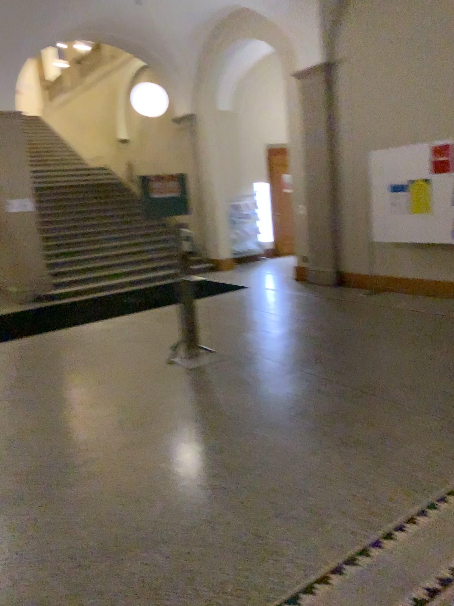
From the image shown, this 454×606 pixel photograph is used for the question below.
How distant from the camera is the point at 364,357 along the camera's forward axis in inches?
177

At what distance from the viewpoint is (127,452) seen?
319cm

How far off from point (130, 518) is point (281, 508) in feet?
2.49

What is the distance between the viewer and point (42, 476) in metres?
3.01

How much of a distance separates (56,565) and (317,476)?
1.37 meters

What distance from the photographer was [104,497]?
272 cm

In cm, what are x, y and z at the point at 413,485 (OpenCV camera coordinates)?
(97, 97, 259)

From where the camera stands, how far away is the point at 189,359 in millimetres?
4852

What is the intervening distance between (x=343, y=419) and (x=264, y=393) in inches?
29.5

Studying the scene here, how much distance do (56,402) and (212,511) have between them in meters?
2.11

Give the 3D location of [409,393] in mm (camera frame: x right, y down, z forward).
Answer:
(1357, 715, 3713)

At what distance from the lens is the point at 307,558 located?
7.01 ft

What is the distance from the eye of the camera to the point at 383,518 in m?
2.35

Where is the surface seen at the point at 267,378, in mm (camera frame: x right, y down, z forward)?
(348, 695, 4230)

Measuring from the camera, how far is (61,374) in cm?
484

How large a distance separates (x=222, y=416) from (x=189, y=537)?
1.31 m

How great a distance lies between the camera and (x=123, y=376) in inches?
182
